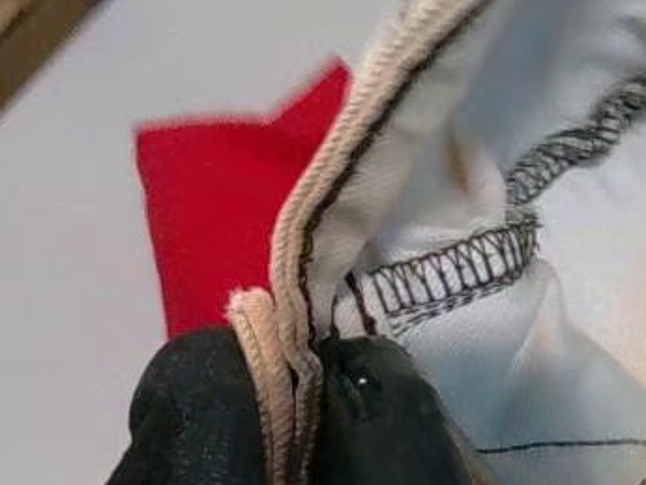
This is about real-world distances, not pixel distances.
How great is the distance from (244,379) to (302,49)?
0.317 m

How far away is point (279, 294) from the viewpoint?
82mm

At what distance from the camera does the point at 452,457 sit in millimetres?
68

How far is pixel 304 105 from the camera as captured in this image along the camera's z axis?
0.334 metres

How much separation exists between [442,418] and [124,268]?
0.293 metres

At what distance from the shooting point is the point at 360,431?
0.071 meters

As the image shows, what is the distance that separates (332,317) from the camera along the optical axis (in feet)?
0.282

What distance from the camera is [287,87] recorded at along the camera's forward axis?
1.190ft

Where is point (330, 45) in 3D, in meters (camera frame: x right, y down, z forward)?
(0.003, -0.090, 0.364)

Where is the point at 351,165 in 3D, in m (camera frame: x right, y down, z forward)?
(0.003, -0.008, 0.079)

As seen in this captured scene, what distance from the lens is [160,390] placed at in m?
0.073

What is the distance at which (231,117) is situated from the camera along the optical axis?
0.372 m

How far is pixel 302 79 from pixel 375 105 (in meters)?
0.291

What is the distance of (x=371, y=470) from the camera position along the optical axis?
6.7 centimetres

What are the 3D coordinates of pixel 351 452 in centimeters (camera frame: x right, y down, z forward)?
(0.3, 2.0, 7.0)
